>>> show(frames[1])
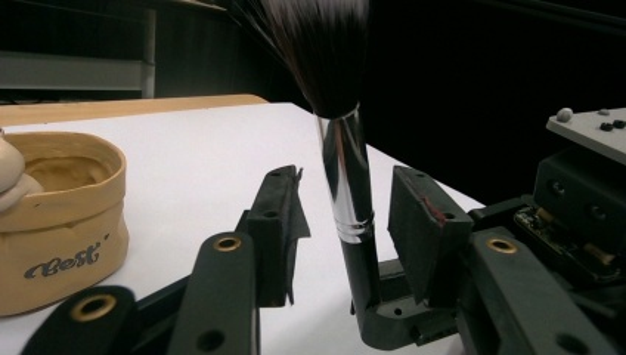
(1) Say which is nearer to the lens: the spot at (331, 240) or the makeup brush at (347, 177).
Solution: It looks like the makeup brush at (347, 177) is nearer.
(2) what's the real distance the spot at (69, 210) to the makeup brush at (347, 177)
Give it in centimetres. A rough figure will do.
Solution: roughly 15cm
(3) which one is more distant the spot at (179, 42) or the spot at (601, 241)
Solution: The spot at (179, 42) is farther.
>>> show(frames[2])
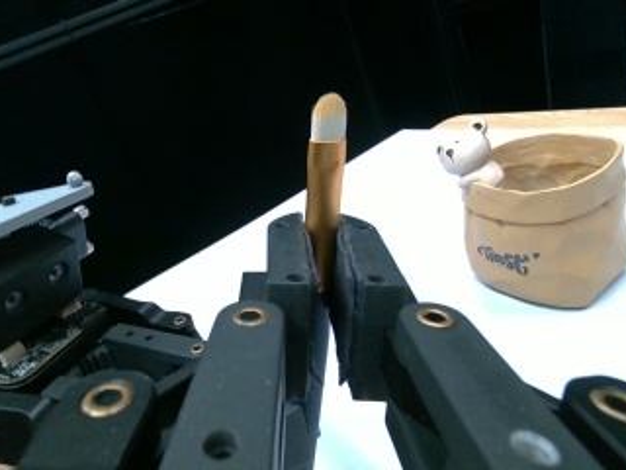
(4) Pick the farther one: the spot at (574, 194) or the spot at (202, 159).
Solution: That would be the spot at (202, 159).
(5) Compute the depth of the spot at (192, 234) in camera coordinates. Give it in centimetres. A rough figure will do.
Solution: Estimated at 109cm.
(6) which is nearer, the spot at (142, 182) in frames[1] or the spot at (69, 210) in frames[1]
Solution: I'd say the spot at (69, 210) in frames[1].
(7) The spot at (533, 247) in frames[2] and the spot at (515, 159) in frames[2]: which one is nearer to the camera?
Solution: The spot at (533, 247) in frames[2] is closer.
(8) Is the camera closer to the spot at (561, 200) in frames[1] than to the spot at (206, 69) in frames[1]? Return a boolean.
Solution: true
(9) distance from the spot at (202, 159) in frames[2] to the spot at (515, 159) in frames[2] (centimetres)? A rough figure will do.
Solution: Approximately 91cm.
